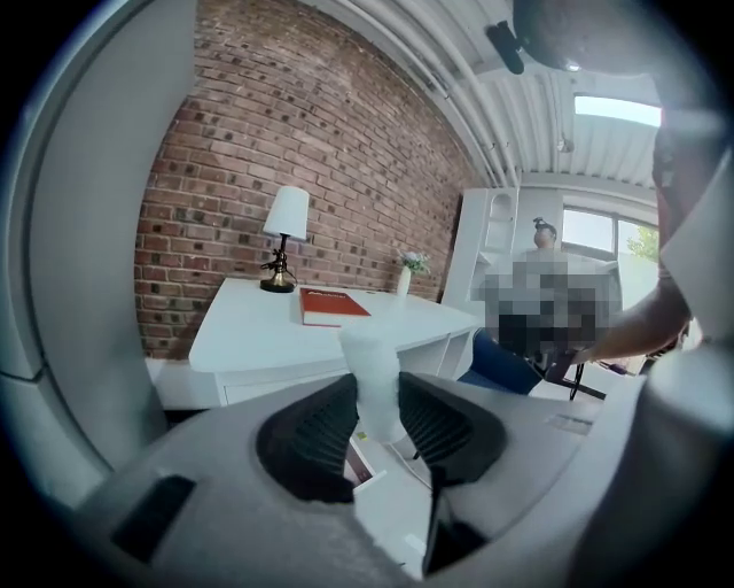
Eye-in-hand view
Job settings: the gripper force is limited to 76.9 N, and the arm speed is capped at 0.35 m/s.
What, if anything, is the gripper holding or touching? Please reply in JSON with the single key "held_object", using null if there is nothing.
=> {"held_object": "whitish, translucent object"}
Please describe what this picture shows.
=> A fisheye view from a gripper shows a room with a brick wall, a white desk bearing a lamp, a red book and a vase of flowers, and people to the right, one of whom is partly pixelated.
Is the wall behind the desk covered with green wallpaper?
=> No, it is brick.
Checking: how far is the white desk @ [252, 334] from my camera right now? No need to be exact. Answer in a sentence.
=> The photo places the white desk @ [252, 334] at a depth of 284mm.
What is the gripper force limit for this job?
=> The gripper force is limited to 76.9 N.
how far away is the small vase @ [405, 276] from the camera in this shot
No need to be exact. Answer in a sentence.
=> The z-distance from the camera to the small vase @ [405, 276] is 1133mm.
